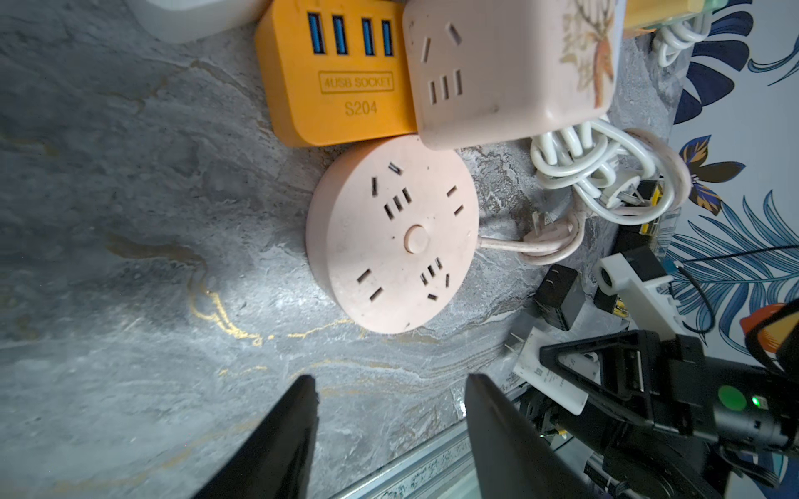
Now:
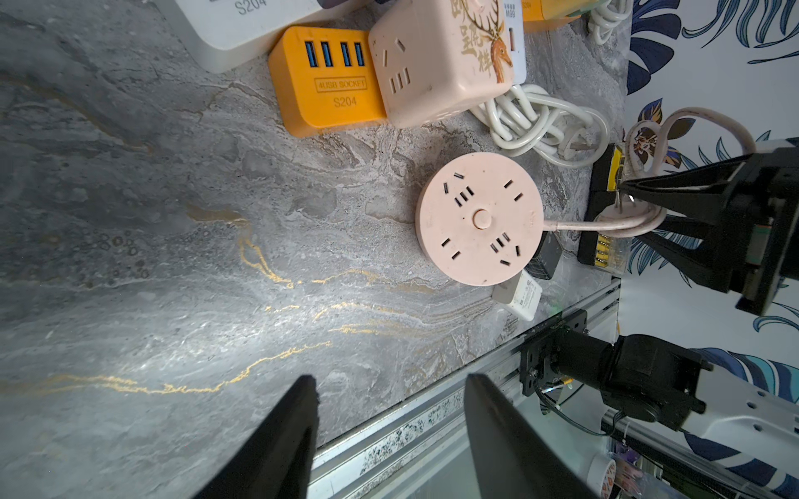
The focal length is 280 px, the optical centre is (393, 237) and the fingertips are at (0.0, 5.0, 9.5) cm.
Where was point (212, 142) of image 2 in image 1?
[158, 145]
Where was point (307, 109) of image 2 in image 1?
[304, 117]
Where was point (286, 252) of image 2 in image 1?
[257, 299]
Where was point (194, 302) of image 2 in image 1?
[111, 370]
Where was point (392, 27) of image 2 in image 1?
[445, 3]
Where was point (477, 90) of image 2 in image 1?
[567, 119]
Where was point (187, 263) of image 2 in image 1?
[104, 318]
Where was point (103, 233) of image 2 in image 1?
out of view
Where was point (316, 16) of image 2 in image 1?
out of view
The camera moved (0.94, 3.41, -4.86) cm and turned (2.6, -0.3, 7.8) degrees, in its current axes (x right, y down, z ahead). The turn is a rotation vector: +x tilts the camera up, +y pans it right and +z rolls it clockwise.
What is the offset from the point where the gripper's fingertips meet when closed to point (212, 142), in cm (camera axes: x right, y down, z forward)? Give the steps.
In image 1: (158, 145)
Lens distortion: small
Corrected for the turn = (158, 145) rotated by (-2.6, 0.3, -7.8) degrees = (154, 191)
Parallax in x = 154 - 212 = -58 px
Pixels from centre = 154 - 393 = -239 px
Depth = (focal length · move right - pixels from centre · move ahead) / parallax = (280 · 0.94 - (-239) · (-4.86)) / (-58) = (263.2 - 1161.54) / (-58) = -898.34 / (-58) = 15.5 cm
Right of the camera ≈ -10.0 cm
Down from the camera ≈ -4.9 cm
Offset = (right, down, depth) - fingertips = (-10.0, -4.9, 15.5) - (0.0, 5.0, 9.5) = (-10.0, -9.9, 6.0) cm
Would the fingertips close on that exact spot? no
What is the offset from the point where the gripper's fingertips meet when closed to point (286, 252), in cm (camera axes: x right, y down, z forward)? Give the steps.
In image 1: (257, 299)
Lens distortion: small
Corrected for the turn = (257, 299) rotated by (-2.6, 0.3, -7.8) degrees = (268, 330)
Parallax in y = 330 - 252 = 78 px
Pixels from centre = 330 - 237 = 93 px
Depth = (focal length · move down - pixels from centre · move ahead) / parallax = (280 · 3.41 - 93 · (-4.86)) / 78 = (954.8 - (-451.98)) / 78 = 1406.78 / 78 = 18.0 cm
Right of the camera = (x - centre x) · depth / focal length = (286 - 393) · 18.0 / 280 = -6.9 cm
Down from the camera = (y - centre y) · depth / focal length = (252 - 237) · 18.0 / 280 = 1.0 cm
Offset = (right, down, depth) - fingertips = (-6.9, 1.0, 18.0) - (0.0, 5.0, 9.5) = (-6.9, -4.0, 8.5) cm
Would the fingertips close on that exact spot? no
